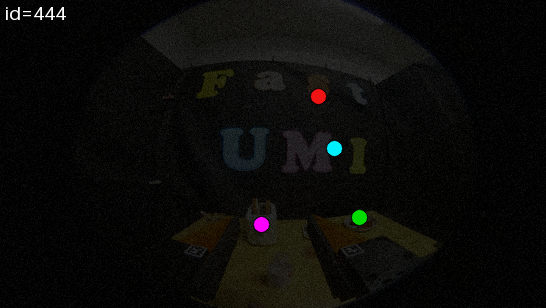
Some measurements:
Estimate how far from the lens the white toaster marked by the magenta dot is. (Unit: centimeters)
46.1cm
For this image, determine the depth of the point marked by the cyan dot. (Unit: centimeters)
90.4cm
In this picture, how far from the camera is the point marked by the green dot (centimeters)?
67.7cm
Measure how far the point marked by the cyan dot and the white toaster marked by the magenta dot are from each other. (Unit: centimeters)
72.8cm
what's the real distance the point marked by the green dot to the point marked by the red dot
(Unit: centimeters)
99.2cm
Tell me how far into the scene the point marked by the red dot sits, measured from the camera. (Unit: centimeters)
92.5cm
